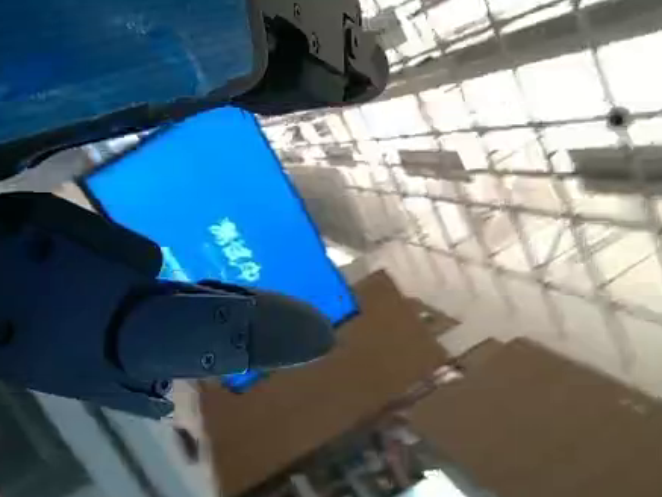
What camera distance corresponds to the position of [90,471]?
1.015 metres

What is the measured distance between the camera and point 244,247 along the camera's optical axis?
123.2 cm

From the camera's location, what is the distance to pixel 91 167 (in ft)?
3.574

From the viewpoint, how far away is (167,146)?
113.9 cm

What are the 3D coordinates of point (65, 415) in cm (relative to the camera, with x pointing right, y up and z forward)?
(-46.0, -29.1, 98.6)

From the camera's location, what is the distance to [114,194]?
1.108 meters

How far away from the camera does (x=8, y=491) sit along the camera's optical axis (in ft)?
4.086

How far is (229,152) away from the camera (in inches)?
46.91

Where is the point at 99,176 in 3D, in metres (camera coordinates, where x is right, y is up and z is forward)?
(-0.441, 0.137, 1.090)

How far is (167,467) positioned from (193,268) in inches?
15.15

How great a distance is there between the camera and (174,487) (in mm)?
1043

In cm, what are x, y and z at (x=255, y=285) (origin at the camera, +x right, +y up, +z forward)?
(-16.2, -7.9, 125.4)

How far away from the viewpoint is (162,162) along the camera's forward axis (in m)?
1.139
